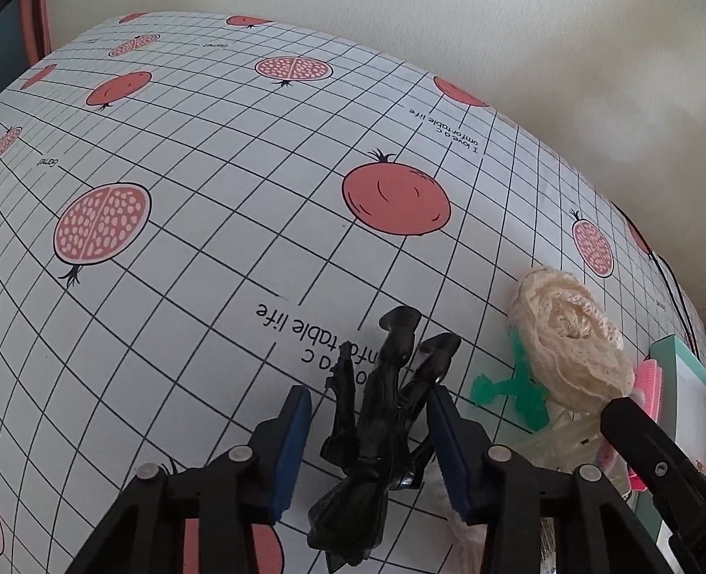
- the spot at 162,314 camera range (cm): 12.5
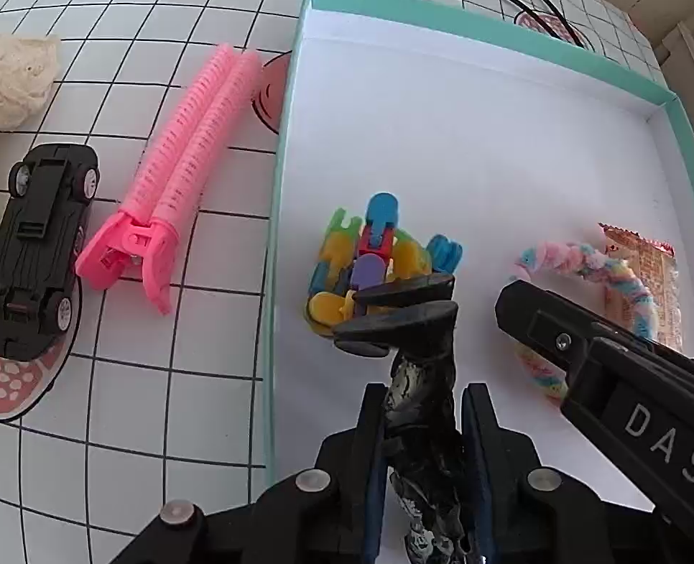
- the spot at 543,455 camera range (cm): 15.0
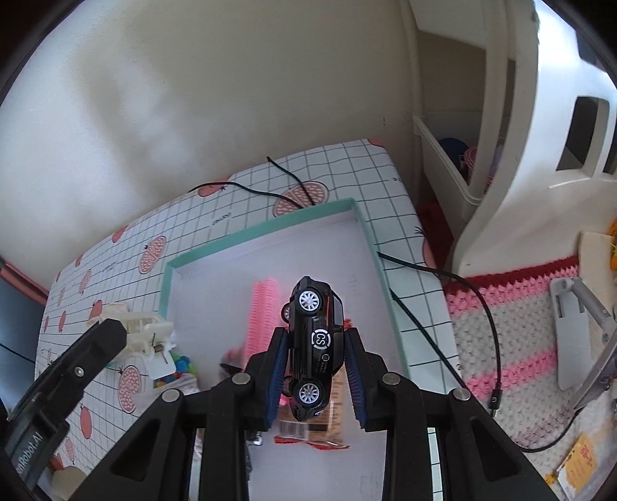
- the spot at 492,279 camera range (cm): 16.3
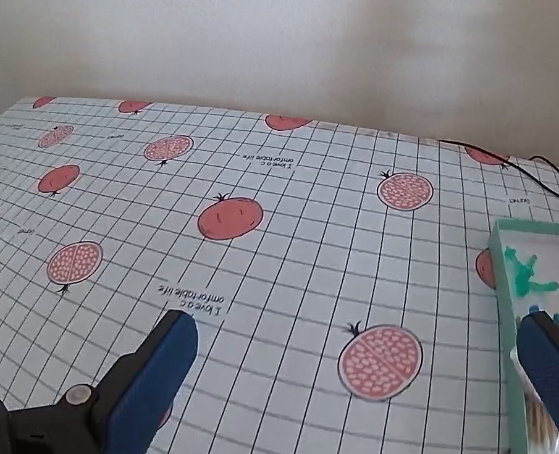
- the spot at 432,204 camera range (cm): 39.3
